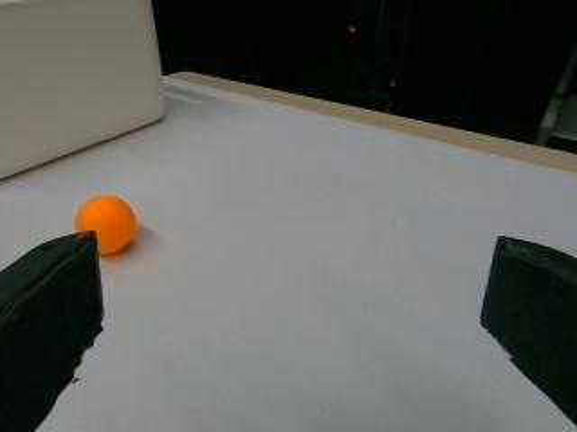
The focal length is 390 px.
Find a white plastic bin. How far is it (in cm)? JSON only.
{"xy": [17, 80], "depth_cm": 34.7}
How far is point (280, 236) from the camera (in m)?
0.28
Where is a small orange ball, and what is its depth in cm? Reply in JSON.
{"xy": [105, 216], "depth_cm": 25.6}
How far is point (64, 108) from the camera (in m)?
0.39
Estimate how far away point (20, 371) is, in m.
0.06
